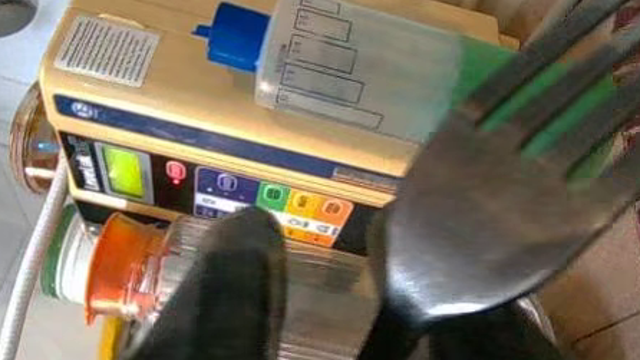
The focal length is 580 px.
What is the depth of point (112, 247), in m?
0.38
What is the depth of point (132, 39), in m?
0.32
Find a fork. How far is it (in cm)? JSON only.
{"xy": [445, 268], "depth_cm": 7.0}
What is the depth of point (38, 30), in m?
0.55
